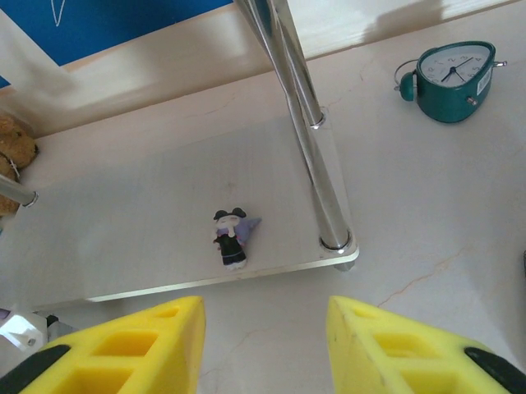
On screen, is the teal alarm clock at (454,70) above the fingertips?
yes
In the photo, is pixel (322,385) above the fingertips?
no
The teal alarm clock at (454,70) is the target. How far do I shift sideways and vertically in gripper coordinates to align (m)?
right 0.221 meters, up 0.037 meters
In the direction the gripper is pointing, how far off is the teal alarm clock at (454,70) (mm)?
about 334 millimeters
